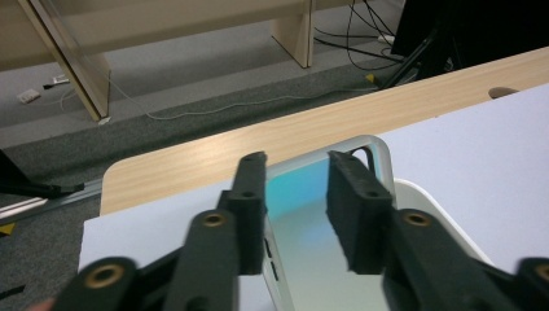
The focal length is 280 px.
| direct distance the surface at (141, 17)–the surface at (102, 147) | 0.65 meters |
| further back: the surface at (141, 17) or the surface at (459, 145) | The surface at (141, 17) |
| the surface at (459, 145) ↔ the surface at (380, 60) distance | 1.63 meters |
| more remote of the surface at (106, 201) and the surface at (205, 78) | The surface at (205, 78) |
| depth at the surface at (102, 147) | 1.36 meters |
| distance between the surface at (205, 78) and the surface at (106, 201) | 1.57 meters |
